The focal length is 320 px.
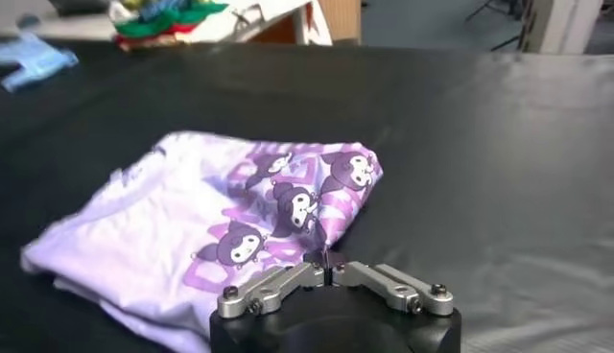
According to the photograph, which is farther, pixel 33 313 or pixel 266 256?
pixel 33 313

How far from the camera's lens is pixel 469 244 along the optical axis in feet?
0.77

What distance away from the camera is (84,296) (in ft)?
0.94

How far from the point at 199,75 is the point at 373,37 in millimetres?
2538

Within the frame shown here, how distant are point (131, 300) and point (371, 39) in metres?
3.01

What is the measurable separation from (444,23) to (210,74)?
8.868ft

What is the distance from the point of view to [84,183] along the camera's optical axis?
45.4 cm

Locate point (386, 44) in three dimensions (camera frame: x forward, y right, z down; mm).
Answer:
(2655, 650, -1158)

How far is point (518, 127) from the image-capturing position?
0.31m

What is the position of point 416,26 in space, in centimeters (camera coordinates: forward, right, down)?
(279.9, 96.1, -138.7)

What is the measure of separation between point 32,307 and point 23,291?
3.4 cm

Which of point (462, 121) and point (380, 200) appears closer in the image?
point (380, 200)

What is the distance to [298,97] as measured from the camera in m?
0.48

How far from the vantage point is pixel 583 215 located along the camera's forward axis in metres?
0.23

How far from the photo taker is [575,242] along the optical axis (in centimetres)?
21.7

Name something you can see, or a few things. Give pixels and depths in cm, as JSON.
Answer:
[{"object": "T-shirt", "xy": [216, 224], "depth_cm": 29.3}]

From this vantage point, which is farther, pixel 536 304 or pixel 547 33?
pixel 547 33

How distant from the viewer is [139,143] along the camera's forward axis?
0.51 metres
